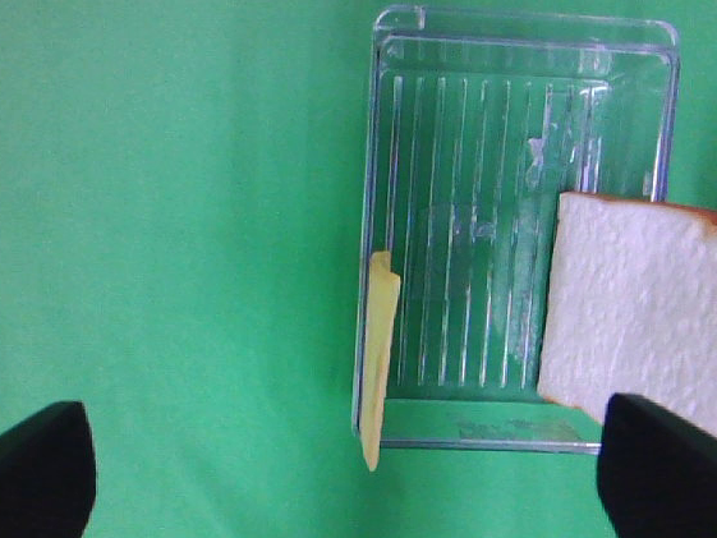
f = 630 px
Pushed sideways the short way to the frame's border, which border does the green cloth seen at x=151, y=157 hit, right or left?
(A) left (B) right
A
If the bread slice seen at x=653, y=290 were moved to the opposite side of the gripper, would it then be to the right of the gripper from the camera's view?
(A) yes (B) no
B
